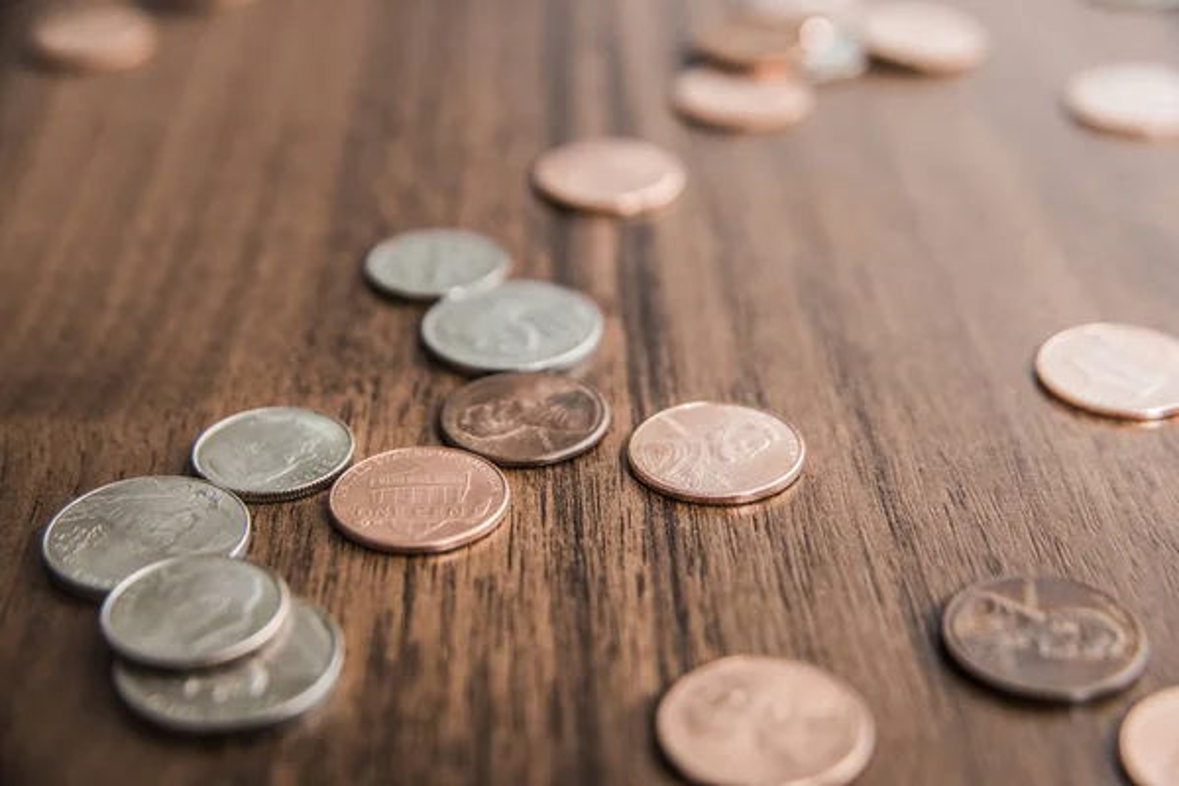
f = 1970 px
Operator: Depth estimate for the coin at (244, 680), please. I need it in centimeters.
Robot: 17.9 cm
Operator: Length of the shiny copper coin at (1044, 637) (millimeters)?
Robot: 19 mm
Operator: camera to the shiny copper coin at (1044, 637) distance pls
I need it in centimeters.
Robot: 18.5 cm
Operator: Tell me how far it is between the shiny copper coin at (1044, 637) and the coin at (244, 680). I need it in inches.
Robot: 2.9 in
